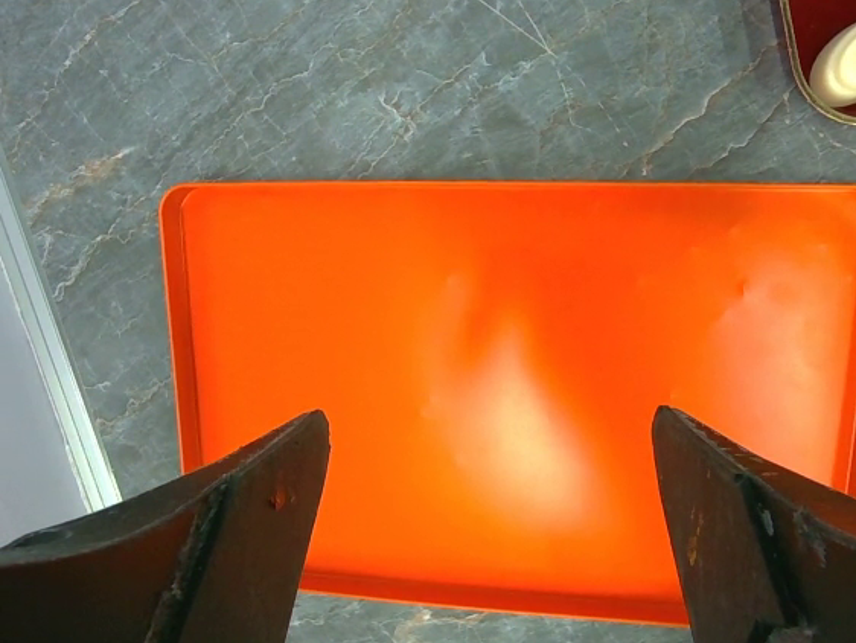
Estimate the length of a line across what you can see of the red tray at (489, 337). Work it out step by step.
True span ~ 20.6 cm
Opposite edges: (526, 611), (531, 183)
Span in the image = sqrt((531 - 526)**2 + (611 - 183)**2) = 428 px
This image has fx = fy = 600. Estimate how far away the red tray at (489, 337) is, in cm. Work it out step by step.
Depth = focal length * true span / span in the image = 600 * 20.6 / 428 = 28.9 cm
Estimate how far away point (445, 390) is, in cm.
28.6
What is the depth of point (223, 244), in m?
0.29
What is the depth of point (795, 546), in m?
0.08
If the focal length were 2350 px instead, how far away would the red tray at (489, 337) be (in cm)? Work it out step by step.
Depth = focal length * true span / span in the image = 2350 * 20.6 / 428 = 113.1 cm
